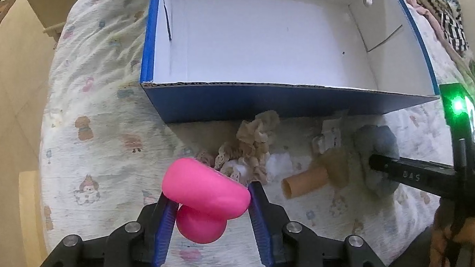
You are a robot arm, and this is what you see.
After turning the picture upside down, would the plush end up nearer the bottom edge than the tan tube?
Yes
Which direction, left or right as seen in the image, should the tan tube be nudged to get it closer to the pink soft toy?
Left
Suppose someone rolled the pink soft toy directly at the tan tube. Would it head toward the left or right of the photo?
Right
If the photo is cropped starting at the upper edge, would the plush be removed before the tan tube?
Yes
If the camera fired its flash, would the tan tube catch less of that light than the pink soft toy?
Yes
